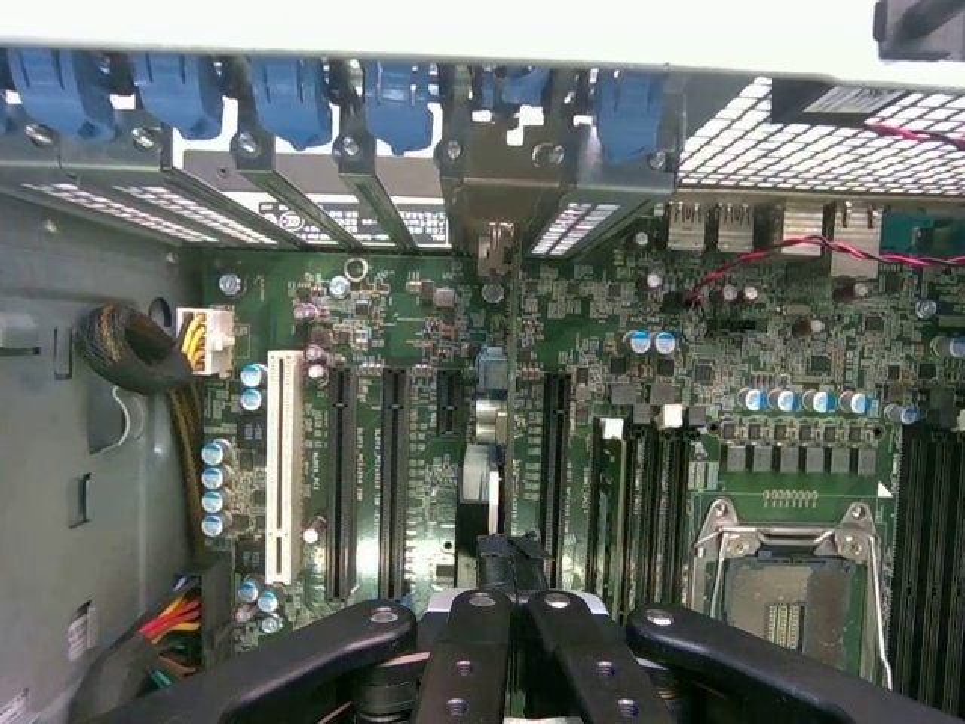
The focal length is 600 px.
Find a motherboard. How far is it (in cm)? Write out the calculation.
Position in the image: (691, 436)
Edges: (206, 422), (900, 457)
Size in pixels = √((900 - 206)² + (457 - 422)²) = 695 px
True size ≈ 27.2 cm
Distance = focal length · true size / size in pixels = 600 · 27.2 / 695 = 23.5 cm
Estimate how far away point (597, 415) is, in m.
0.230
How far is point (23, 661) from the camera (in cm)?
14.9
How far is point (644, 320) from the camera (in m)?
0.229
